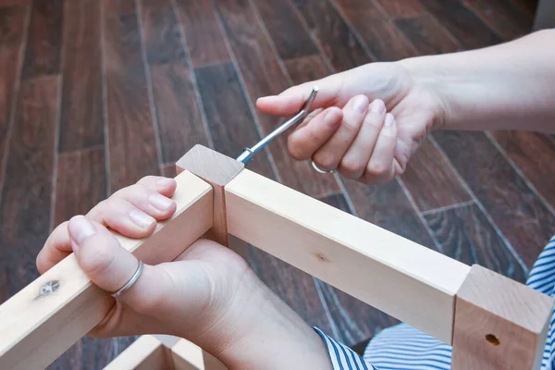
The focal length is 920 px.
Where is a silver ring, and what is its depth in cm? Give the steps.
Location: (130, 281)
Edge pixels: (115, 297), (143, 264)
Size in the image = sqrt((143 - 115)^2 + (297 - 264)^2) = 43 px
Physical size ≈ 2.2 cm
Depth = focal length * physical size / size in the image = 920 * 2.2 / 43 = 47.1 cm
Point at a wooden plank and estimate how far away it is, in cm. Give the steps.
Location: (346, 252)
Edge pixels: (226, 191), (453, 304)
Size in the image = sqrt((453 - 226)^2 + (304 - 191)^2) = 254 px
Physical size ≈ 13.0 cm
Depth = focal length * physical size / size in the image = 920 * 13.0 / 254 = 47.1 cm
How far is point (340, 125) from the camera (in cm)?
62.1
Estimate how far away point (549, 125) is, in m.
0.673
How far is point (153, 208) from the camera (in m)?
0.488
